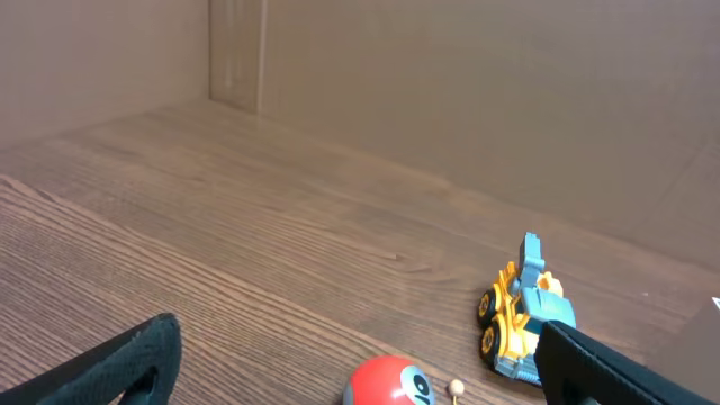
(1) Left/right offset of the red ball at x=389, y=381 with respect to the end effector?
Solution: 1.7 cm to the right
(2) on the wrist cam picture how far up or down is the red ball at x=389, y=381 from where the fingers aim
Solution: 11.6 cm down
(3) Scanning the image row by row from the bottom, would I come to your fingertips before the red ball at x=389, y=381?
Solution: no
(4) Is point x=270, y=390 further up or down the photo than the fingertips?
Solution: down
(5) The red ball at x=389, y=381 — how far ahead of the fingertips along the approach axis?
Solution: 7.5 cm
